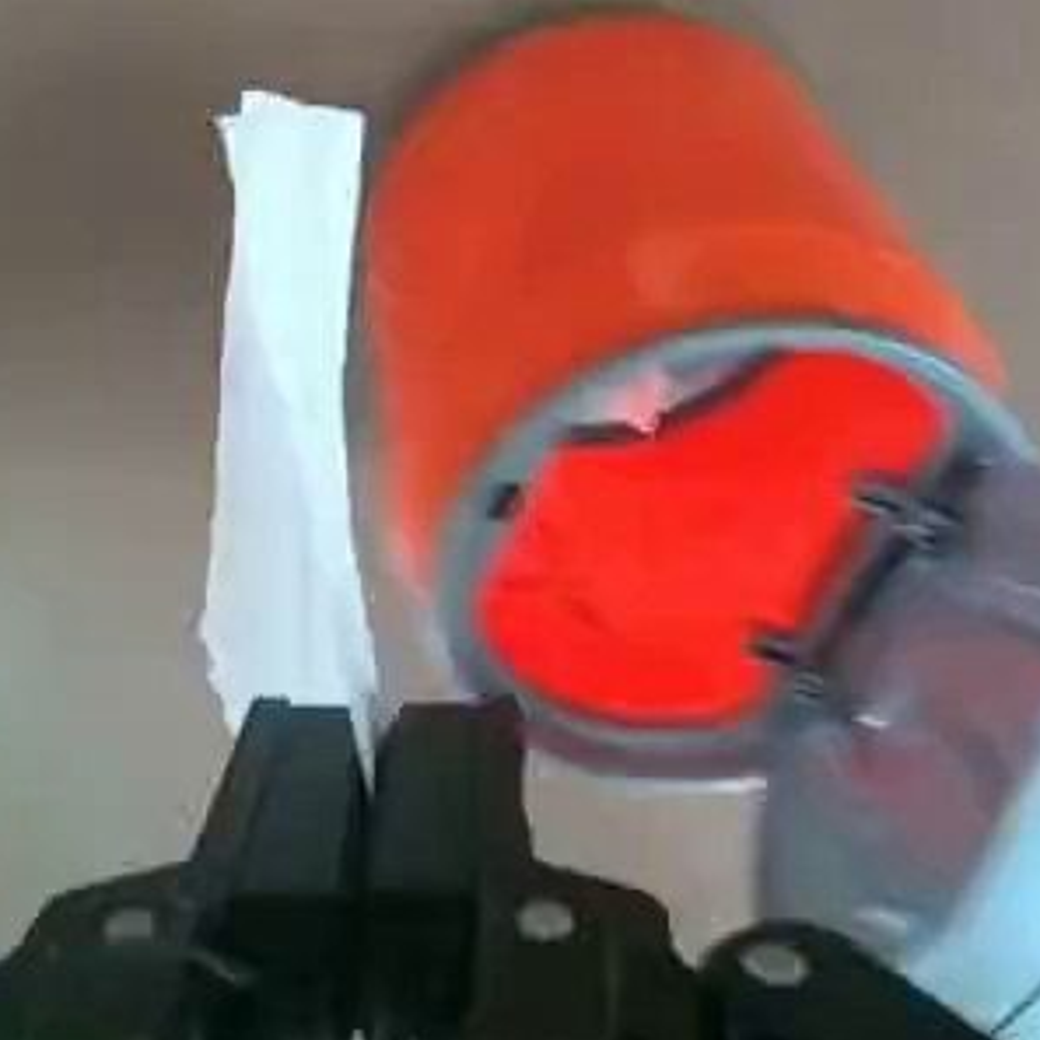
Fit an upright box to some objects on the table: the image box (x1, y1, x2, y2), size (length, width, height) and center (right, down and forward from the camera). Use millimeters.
orange trash can: [361, 11, 1029, 777]; [177, 159, 204]; [35, -52, 442] mm

